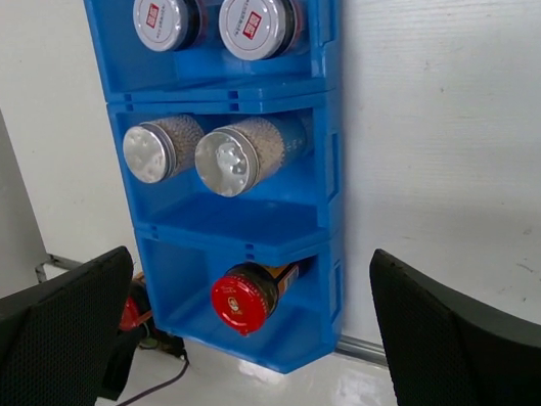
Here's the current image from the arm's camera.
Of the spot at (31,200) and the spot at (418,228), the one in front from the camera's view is the spot at (418,228).
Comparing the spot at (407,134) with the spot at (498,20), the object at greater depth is the spot at (407,134).
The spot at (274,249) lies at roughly thirty-nine centimetres from the camera.
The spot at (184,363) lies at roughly seventy-four centimetres from the camera.
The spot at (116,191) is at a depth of sixty-seven centimetres.
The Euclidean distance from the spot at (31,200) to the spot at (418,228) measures seventy-six centimetres.
